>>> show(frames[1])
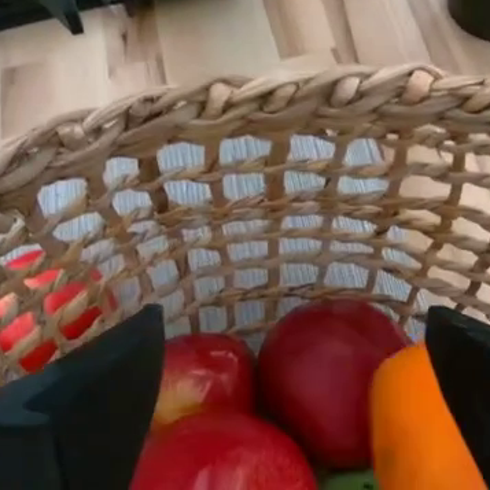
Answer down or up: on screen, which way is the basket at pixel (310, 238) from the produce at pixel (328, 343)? up
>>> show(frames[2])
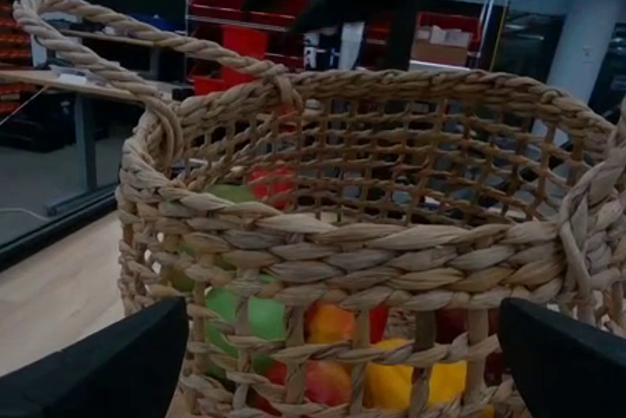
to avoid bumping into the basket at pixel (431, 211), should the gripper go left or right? left
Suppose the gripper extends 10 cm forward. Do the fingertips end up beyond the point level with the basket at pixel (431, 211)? No.
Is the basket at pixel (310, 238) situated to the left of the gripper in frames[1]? No.
